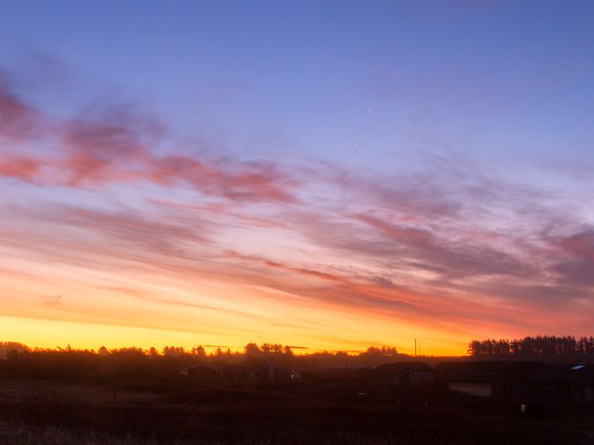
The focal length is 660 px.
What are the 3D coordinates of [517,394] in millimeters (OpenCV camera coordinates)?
(23072, 17991, 69267)

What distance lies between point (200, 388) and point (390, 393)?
717 inches

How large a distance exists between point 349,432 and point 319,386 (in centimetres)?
4260

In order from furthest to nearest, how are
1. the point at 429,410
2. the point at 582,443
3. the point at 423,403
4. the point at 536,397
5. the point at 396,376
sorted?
the point at 396,376 > the point at 536,397 > the point at 423,403 > the point at 429,410 > the point at 582,443

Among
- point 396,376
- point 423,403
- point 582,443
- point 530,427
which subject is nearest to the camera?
point 582,443

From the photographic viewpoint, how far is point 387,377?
7926cm

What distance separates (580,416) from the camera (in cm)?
4589

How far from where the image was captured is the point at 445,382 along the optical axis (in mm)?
77389

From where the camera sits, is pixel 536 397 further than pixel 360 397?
Yes

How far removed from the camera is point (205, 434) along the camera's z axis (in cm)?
2564

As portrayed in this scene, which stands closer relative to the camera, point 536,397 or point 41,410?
point 41,410

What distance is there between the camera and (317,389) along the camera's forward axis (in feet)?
213

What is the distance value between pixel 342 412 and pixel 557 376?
36.6 metres

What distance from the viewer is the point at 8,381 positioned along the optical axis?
78982 millimetres

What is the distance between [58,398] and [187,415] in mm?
19299

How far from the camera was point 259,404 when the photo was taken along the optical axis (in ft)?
142

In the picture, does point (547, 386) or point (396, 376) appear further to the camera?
point (396, 376)

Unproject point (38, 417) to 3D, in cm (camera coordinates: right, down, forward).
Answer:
(-1044, 790, 2678)

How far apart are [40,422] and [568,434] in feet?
80.3

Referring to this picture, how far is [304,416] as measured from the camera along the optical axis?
115 ft

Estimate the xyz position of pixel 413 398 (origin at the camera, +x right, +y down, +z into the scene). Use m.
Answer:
(9.73, 14.65, 55.07)

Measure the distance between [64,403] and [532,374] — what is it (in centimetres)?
5100

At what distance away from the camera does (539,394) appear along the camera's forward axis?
218ft
